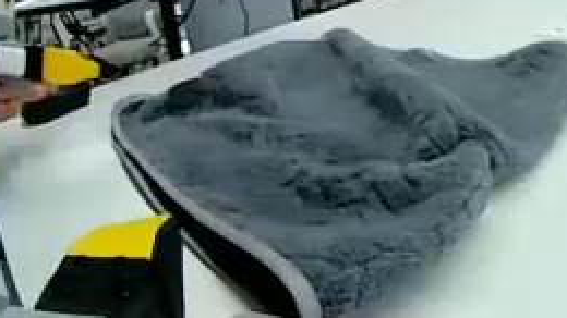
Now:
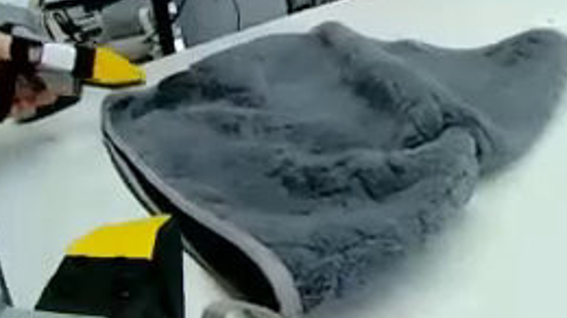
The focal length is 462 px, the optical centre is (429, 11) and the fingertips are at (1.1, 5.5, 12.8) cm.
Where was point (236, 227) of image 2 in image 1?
[254, 238]
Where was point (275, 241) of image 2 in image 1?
[294, 253]
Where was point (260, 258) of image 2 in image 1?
[281, 270]
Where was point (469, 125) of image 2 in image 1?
[484, 138]
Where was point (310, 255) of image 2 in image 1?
[331, 268]
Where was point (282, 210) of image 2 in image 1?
[297, 220]
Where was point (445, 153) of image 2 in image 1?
[461, 166]
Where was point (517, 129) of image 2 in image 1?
[530, 142]
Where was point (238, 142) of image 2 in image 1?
[251, 151]
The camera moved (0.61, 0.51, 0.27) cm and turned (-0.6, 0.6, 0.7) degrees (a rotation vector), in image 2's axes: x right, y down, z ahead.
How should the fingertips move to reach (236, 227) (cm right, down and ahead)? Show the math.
Match in image 1: (254, 238)
Lens distortion: too large to triangulate
Estimated depth ≈ 16.0 cm
Right of the camera ≈ -7.8 cm
Down from the camera ≈ 8.8 cm
Offset = (right, down, depth) - fingertips = (-7.8, 8.8, 16.0) - (1.1, 5.5, 12.8) = (-8.9, 3.3, 3.2) cm
If I closed now, would that point be between the fingertips? no
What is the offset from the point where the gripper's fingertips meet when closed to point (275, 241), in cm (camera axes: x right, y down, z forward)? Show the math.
Match in image 1: (294, 253)
Lens distortion: too large to triangulate
Estimated depth ≈ 15.0 cm
Right of the camera ≈ -5.8 cm
Down from the camera ≈ 8.6 cm
Offset = (right, down, depth) - fingertips = (-5.8, 8.6, 15.0) - (1.1, 5.5, 12.8) = (-6.9, 3.1, 2.2) cm
If I closed now, would that point be between the fingertips? no
